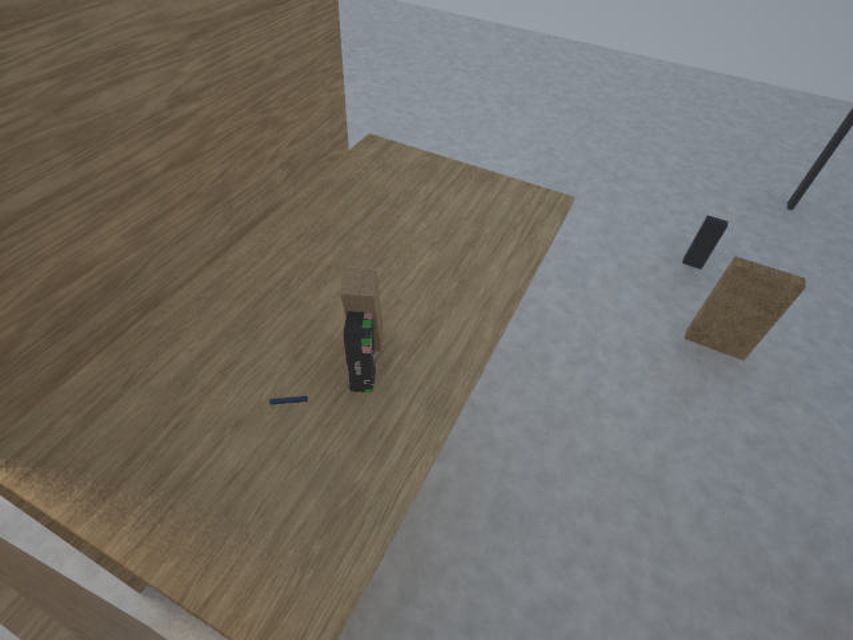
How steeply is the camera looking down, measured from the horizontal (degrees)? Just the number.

48

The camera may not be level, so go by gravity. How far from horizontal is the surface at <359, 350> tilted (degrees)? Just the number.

90

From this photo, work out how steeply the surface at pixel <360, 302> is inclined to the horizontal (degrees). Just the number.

74

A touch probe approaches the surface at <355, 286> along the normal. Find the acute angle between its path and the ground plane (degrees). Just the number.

73

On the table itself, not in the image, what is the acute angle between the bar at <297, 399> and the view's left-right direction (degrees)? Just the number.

8

